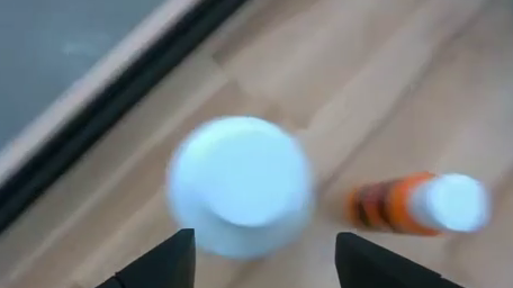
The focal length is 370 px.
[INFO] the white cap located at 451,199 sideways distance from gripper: 9.0 centimeters to the right.
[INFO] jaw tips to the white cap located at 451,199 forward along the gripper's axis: 5.8 centimeters.
